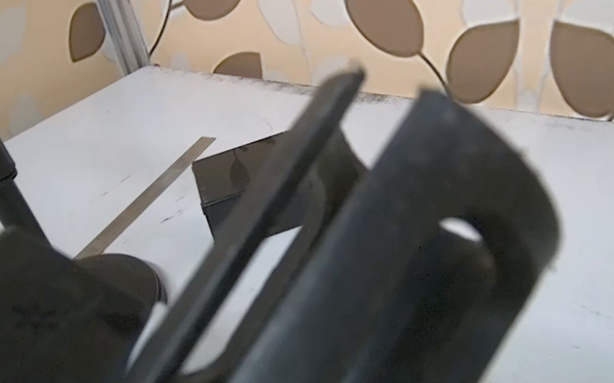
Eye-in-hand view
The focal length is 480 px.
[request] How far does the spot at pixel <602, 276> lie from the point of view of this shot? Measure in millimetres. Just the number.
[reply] 306
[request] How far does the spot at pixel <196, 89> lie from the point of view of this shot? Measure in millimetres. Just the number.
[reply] 674
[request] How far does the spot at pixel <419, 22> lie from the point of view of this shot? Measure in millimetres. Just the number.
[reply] 520
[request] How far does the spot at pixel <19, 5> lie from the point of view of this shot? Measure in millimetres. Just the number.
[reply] 649
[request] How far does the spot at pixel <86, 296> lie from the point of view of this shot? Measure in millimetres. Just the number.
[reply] 85
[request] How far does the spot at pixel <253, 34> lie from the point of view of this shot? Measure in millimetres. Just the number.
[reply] 645
